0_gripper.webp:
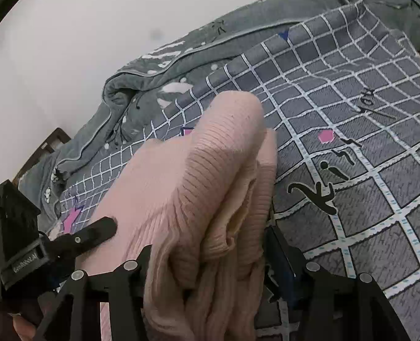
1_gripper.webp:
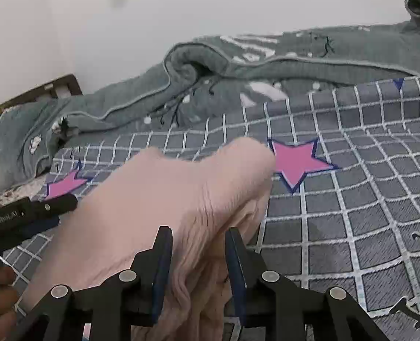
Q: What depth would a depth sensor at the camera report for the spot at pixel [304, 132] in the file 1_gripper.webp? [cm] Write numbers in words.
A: Thirty-six centimetres.
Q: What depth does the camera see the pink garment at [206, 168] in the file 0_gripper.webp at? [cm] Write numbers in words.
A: Eight centimetres.
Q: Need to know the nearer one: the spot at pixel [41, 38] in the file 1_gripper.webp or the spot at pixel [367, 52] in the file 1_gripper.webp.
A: The spot at pixel [367, 52] in the file 1_gripper.webp.
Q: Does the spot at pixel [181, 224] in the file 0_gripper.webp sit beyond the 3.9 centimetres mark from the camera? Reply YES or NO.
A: YES.
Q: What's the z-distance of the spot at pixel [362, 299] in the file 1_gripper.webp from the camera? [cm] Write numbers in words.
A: Eleven centimetres.
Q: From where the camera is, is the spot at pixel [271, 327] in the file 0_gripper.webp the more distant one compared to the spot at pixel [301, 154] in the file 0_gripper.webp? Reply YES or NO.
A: NO.
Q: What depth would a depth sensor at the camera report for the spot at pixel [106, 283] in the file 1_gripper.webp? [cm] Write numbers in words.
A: Seven centimetres.
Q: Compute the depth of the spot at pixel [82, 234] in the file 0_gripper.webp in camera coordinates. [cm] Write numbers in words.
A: Thirteen centimetres.
